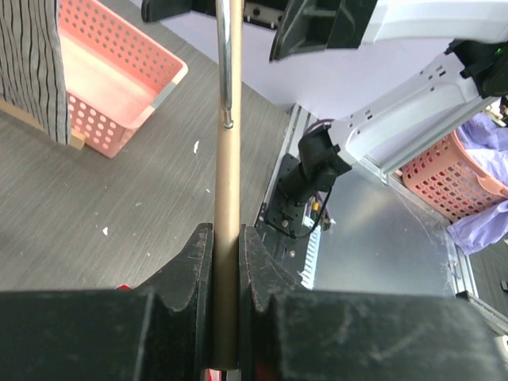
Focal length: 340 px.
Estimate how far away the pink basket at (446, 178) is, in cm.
85.2
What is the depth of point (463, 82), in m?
0.429
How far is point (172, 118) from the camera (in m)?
0.623
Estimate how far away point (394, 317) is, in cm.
3.3
